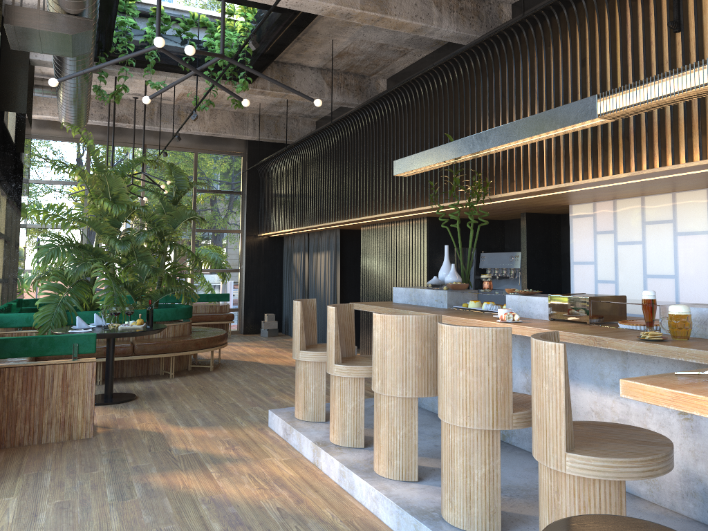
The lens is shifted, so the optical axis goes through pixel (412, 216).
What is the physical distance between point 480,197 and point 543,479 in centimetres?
316

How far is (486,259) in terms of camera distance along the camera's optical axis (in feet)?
25.6

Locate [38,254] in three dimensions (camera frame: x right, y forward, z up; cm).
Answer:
(-460, 755, -46)

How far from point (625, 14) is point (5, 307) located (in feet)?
24.4

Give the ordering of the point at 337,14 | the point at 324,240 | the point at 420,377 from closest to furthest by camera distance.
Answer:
the point at 420,377, the point at 337,14, the point at 324,240

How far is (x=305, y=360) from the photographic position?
5.00 m

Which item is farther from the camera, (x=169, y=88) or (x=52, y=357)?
(x=52, y=357)

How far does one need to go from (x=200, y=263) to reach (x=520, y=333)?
656 cm

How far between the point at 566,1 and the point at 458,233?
214 cm

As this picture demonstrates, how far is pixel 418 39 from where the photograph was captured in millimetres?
8248

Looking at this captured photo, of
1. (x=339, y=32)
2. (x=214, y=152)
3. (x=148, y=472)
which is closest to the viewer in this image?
(x=148, y=472)

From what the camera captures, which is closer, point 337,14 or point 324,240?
point 337,14

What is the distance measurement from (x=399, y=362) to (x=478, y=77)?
3314 millimetres

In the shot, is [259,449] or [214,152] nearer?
[259,449]

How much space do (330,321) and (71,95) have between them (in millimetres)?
5325

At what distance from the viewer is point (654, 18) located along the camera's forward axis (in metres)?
4.14

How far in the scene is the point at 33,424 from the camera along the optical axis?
4.86 metres

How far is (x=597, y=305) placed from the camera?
3.69m

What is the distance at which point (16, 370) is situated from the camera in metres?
4.83

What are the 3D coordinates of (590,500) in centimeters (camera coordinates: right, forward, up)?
(66, 227, -105)

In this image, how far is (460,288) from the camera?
5168mm

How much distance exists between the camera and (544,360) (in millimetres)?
2406

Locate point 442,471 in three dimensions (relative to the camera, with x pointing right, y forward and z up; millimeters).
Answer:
(152, 3115, -1296)
